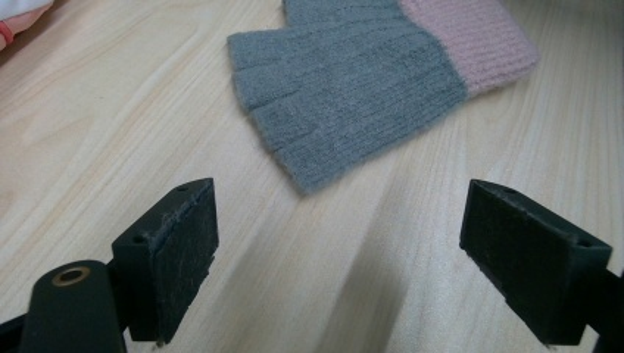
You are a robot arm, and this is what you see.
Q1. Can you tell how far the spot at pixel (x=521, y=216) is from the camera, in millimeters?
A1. 72 mm

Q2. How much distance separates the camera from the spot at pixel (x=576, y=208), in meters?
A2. 0.145 m

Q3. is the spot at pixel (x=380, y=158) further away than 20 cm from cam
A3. no

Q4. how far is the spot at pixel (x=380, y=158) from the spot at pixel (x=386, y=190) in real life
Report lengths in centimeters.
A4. 1.6 cm

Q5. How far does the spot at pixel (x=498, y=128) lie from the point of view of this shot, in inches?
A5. 6.3 in

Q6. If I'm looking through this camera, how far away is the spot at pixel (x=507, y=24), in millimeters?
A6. 170 mm

